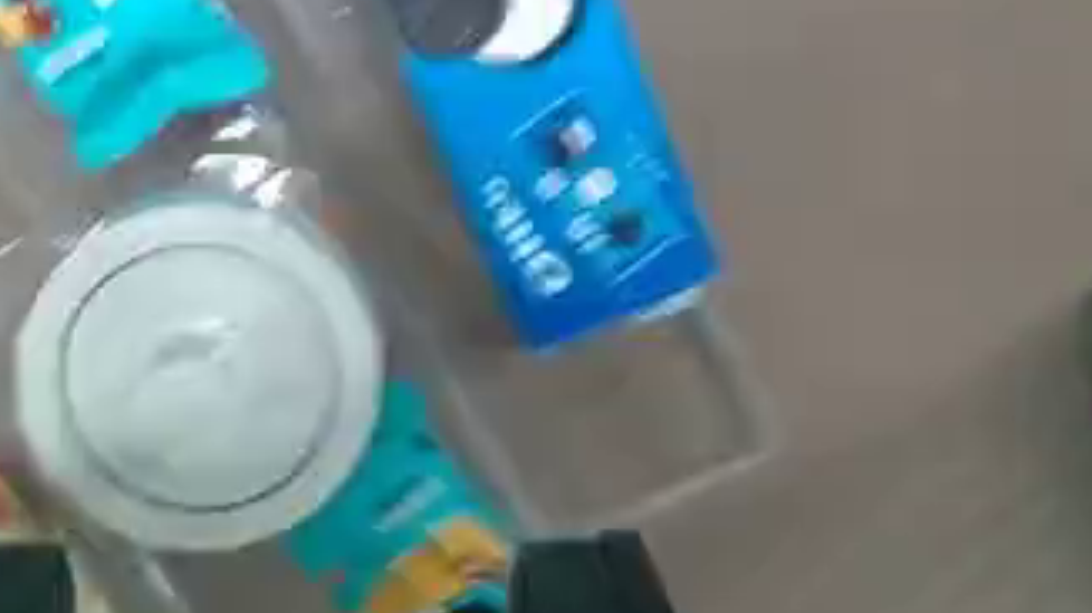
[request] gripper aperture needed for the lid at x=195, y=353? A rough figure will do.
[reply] 8 centimetres
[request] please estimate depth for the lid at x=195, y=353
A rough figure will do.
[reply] 28 centimetres
